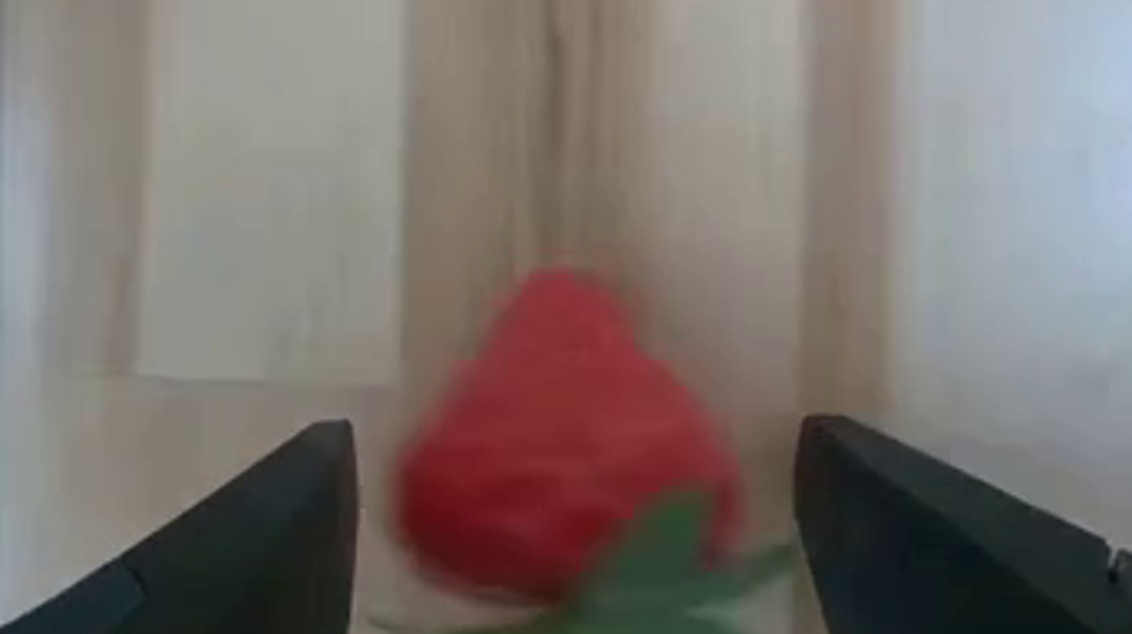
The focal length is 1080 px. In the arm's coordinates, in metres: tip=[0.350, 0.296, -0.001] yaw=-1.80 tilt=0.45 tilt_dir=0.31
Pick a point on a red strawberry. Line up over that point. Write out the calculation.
Red strawberry: pixel (566, 434)
Spot straight below the gripper: (583, 458)
Offset right in the picture ≈ 0.000 m
Offset up in the picture ≈ 0.004 m
Picture right, in the arm's axes = (cos(yaw), sin(yaw)) = (cos(-1.80), sin(-1.80)) = (-0.227, -0.974)
Picture up, in the arm's axes = (-sin(yaw), cos(yaw)) = (0.974, -0.227)
Move = offset right * picture right + offset up * picture up = 0.000 * (-0.227, -0.974) + 0.004 * (0.974, -0.227) = (0.004, -0.001) m
New position = tip + move = (0.350, 0.296) + (0.004, -0.001) = (0.354, 0.295) m
Distance to move = sqrt(0.004^2 + (-0.001)^2) = 0.004 m
Lined up before the move (within 0.02 m)? 0.004 < 0.02, so yes
